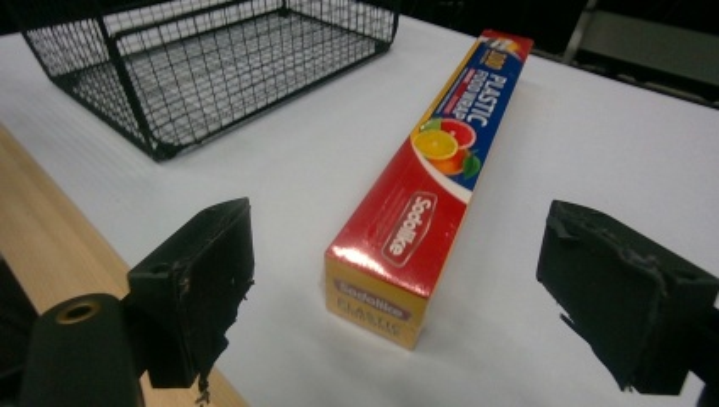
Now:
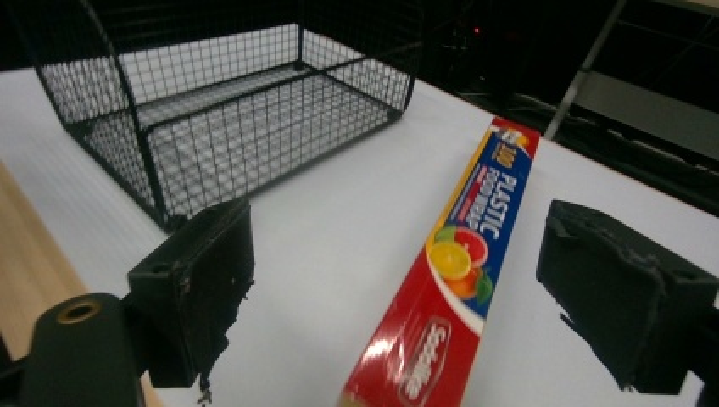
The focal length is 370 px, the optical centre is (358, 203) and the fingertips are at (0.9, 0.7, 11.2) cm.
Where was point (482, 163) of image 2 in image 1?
[470, 67]
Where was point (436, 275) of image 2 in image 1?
[421, 157]
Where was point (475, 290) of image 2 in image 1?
[462, 168]
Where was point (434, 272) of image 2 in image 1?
[419, 154]
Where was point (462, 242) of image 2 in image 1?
[448, 130]
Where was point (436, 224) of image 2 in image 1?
[421, 117]
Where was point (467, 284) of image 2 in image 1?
[453, 163]
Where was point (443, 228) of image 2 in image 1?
[429, 120]
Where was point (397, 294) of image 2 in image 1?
[380, 176]
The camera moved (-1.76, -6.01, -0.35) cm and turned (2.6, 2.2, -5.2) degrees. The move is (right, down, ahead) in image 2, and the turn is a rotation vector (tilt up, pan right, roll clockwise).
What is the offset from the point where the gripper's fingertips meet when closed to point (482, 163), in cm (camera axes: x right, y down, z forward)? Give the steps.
Same point in image 1: (470, 67)
Lens distortion: small
Corrected for the turn = (470, 67) rotated by (-2.6, -2.2, 5.2) degrees = (464, 97)
Disparity in y = 97 - 163 = -66 px
Pixels from centre = 97 - 203 = -106 px
Depth = (focal length · move down - pixels from centre · move ahead) / disparity = (370 · (-6.01) - (-106) · (-0.35)) / (-66) = (-2223.7 - 37.1) / (-66) = -2260.8 / (-66) = 34.3 cm
Right of the camera = (x - centre x) · depth / focal length = (482 - 358) · 34.3 / 370 = 11.5 cm
Down from the camera = (y - centre y) · depth / focal length = (163 - 203) · 34.3 / 370 = -3.7 cm
Offset = (right, down, depth) - fingertips = (11.5, -3.7, 34.3) - (0.9, 0.7, 11.2) = (10.6, -4.4, 23.1) cm
Is that point where the fingertips would close? no
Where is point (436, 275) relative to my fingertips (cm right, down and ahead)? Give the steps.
Same point in image 1: (421, 157)
Lens distortion: small
Corrected for the turn = (421, 157) rotated by (-2.6, -2.2, 5.2) degrees = (409, 179)
Disparity in y = 179 - 275 = -96 px
Pixels from centre = 179 - 203 = -24 px
Depth = (focal length · move down - pixels from centre · move ahead) / disparity = (370 · (-6.01) - (-24) · (-0.35)) / (-96) = (-2223.7 - 8.4) / (-96) = -2232.1 / (-96) = 23.3 cm
Right of the camera = (x - centre x) · depth / focal length = (436 - 358) · 23.3 / 370 = 4.9 cm
Down from the camera = (y - centre y) · depth / focal length = (275 - 203) · 23.3 / 370 = 4.5 cm
Offset = (right, down, depth) - fingertips = (4.9, 4.5, 23.3) - (0.9, 0.7, 11.2) = (4.0, 3.8, 12.1) cm
Is that point where the fingertips would close? no
